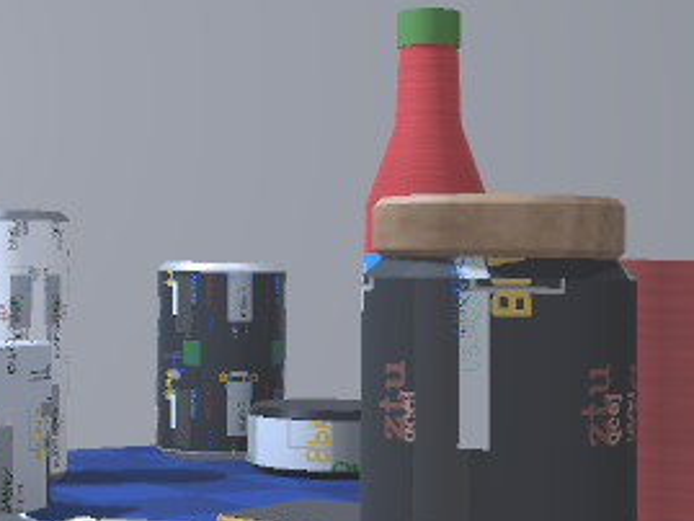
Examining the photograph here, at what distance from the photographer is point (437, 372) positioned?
1.276 feet

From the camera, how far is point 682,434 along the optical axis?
44.0 centimetres

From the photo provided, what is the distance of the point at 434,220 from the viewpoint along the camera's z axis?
1.289 feet

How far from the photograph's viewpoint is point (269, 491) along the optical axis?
2.570ft

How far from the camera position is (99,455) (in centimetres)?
91.7

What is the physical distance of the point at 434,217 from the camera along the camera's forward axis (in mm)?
393

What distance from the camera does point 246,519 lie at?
640 mm
